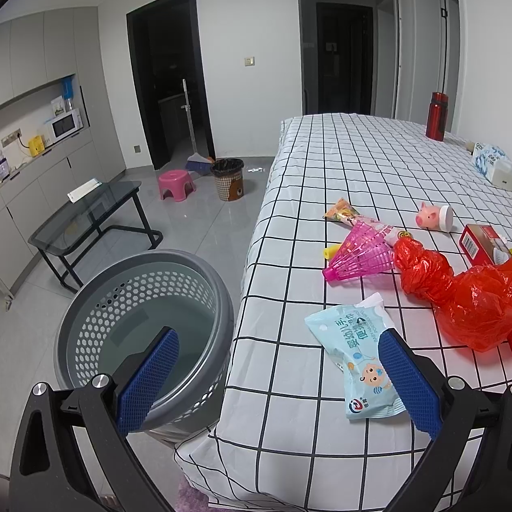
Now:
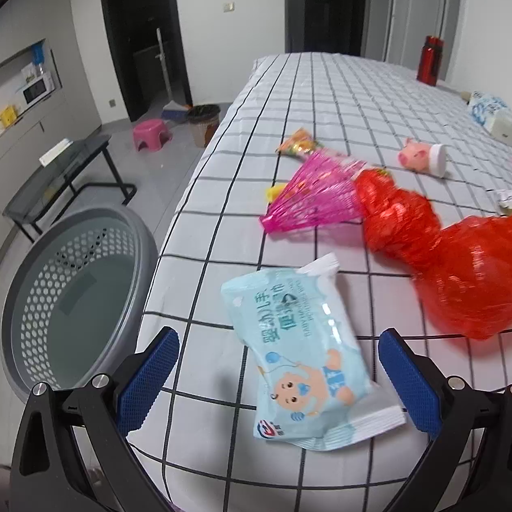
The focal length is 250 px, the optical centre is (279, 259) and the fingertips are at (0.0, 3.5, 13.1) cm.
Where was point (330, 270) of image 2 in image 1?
[379, 303]
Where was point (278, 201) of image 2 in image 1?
[336, 258]
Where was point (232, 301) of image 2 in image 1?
[319, 328]
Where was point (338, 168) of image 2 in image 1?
[377, 233]
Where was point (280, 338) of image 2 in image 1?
[359, 344]
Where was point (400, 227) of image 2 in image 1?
[426, 276]
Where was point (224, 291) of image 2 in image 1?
[307, 322]
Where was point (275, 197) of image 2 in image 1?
[333, 256]
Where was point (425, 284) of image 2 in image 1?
[442, 313]
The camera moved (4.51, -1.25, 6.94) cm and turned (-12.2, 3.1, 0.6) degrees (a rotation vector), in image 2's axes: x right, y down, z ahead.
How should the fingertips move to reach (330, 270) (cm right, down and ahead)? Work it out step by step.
In image 1: (379, 303)
Lens distortion: too large to triangulate
Depth by eye ≈ 14.1 cm
Right of the camera = (x - centre x) × depth / focal length = (330 - 279) × 14.1 / 250 = 2.9 cm
Down from the camera = (y - centre y) × depth / focal length = (270 - 259) × 14.1 / 250 = 0.6 cm
Offset = (right, down, depth) - fingertips = (2.9, 0.6, 14.1) - (0.0, 3.5, 13.1) = (2.9, -2.9, 1.0) cm
Would closing now pinch that exact spot? no
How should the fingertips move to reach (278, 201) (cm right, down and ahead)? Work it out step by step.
In image 1: (336, 258)
Lens distortion: small
Corrected for the turn = (336, 258) rotated by (12.2, -3.1, -0.6) degrees = (323, 204)
Shift in x = 323 - 278 = 45 px
Pixels from centre = 323 - 279 = 44 px
Depth = (focal length × move right - pixels from centre × move ahead) / shift = (250 × 4.51 - 44 × 6.94) / 45 = (1127.5 - 305.36) / 45 = 822.14 / 45 = 18.3 cm
Right of the camera = (x - centre x) × depth / focal length = (278 - 279) × 18.3 / 250 = -0.1 cm
Down from the camera = (y - centre y) × depth / focal length = (201 - 259) × 18.3 / 250 = -4.2 cm
Offset = (right, down, depth) - fingertips = (-0.1, -4.2, 18.3) - (0.0, 3.5, 13.1) = (-0.1, -7.7, 5.2) cm
Would closing now pinch that exact spot? no
